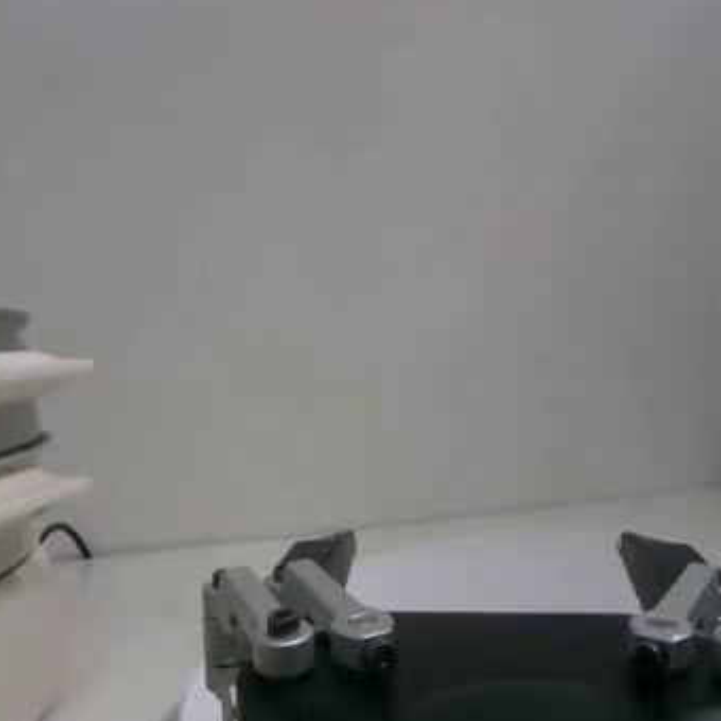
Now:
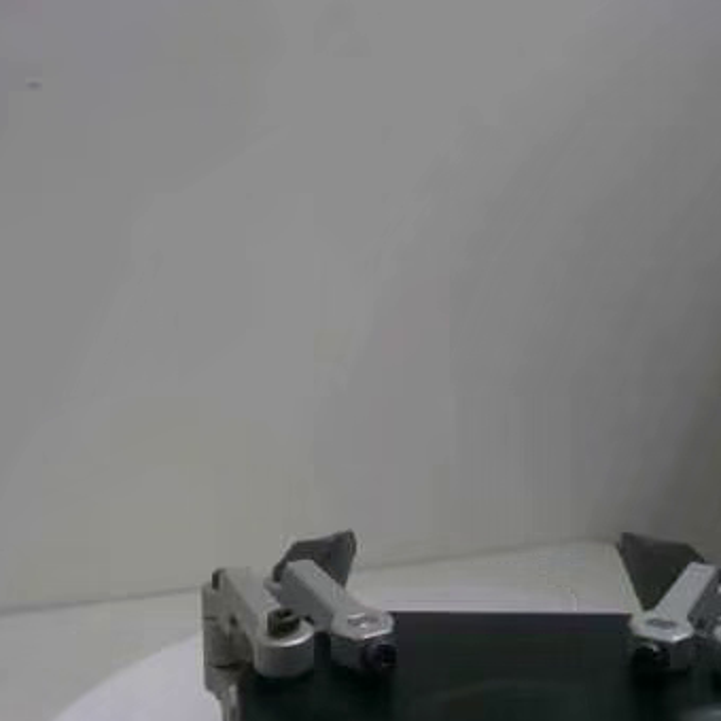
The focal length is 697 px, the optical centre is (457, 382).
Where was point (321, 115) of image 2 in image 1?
[430, 62]
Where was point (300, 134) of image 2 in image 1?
[410, 83]
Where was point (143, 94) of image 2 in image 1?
[260, 55]
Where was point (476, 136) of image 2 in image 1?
[588, 72]
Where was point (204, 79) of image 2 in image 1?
[316, 35]
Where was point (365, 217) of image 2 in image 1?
[478, 164]
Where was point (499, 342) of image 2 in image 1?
[616, 286]
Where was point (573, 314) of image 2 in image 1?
[694, 254]
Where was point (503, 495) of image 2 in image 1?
[622, 441]
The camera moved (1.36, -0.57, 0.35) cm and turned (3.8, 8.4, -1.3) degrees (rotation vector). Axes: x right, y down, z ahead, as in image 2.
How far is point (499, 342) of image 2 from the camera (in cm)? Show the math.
In image 1: (616, 286)
Lens distortion: small
With the camera's turn undone = (616, 286) rotated by (-3.8, -8.4, 1.3) degrees = (512, 337)
Shift in x = 512 − 499 = 13 px
Pixels from centre = 512 − 457 = 55 px
Depth = (focal length × move right − pixels from centre × move ahead) ÷ shift = (697 × 1.36 − 55 × 0.35) ÷ 13 = (947.92 − 19.25) ÷ 13 = 928.67 ÷ 13 = 71.4 cm
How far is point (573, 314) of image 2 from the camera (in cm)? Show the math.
In image 1: (694, 254)
Lens distortion: small
With the camera's turn undone = (694, 254) rotated by (-3.8, -8.4, 1.3) degrees = (585, 309)
Shift in x = 585 − 573 = 12 px
Pixels from centre = 585 − 457 = 128 px
Depth = (focal length × move right − pixels from centre × move ahead) ÷ shift = (697 × 1.36 − 128 × 0.35) ÷ 12 = (947.92 − 44.8) ÷ 12 = 903.12 ÷ 12 = 75.3 cm
